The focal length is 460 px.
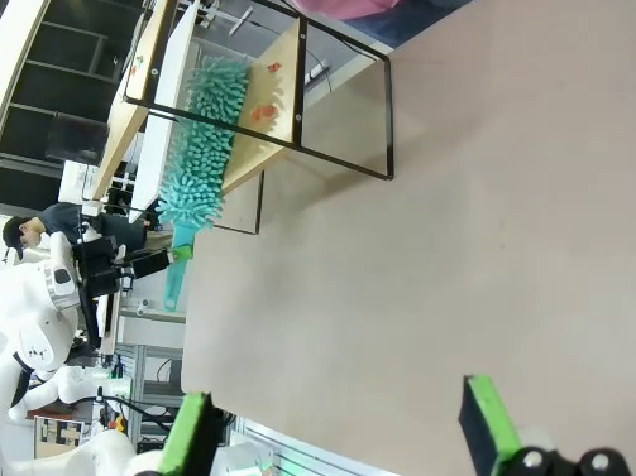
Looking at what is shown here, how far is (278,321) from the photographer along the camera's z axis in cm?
85.9

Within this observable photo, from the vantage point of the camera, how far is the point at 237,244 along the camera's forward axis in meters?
1.122

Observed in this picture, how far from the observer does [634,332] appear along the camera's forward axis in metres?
0.309

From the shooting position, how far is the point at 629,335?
0.312 m

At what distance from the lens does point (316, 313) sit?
74.6 centimetres

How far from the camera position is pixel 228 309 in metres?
1.092

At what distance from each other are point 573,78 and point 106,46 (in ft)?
14.985

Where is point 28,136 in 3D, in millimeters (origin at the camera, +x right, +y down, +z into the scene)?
(-2709, -1007, 3681)

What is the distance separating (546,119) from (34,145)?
4453 mm

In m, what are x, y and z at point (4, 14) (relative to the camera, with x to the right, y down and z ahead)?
(-2.929, -2.231, 3.301)

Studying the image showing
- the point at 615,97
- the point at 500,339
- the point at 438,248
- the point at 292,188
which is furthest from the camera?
the point at 292,188

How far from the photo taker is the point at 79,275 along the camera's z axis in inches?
22.36

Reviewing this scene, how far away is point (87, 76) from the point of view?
3.876 meters

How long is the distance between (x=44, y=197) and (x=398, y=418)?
4308mm

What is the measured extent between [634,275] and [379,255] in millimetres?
361

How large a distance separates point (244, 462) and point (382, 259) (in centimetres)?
65.1

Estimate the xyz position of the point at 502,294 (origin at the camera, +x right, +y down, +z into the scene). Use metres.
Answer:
(0.189, 0.055, 0.442)

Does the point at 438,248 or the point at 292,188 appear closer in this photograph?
the point at 438,248

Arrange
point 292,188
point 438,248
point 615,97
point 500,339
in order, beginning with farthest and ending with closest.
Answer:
point 292,188 → point 438,248 → point 500,339 → point 615,97

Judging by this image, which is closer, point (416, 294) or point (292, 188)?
point (416, 294)

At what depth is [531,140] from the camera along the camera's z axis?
0.440 m

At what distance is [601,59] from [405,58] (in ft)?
1.108
